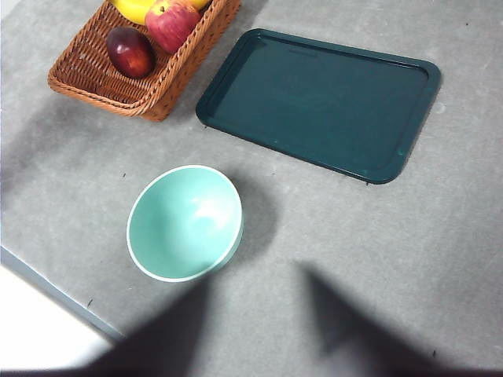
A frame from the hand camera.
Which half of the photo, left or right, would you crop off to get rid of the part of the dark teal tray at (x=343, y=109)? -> right
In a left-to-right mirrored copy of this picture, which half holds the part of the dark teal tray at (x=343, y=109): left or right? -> left
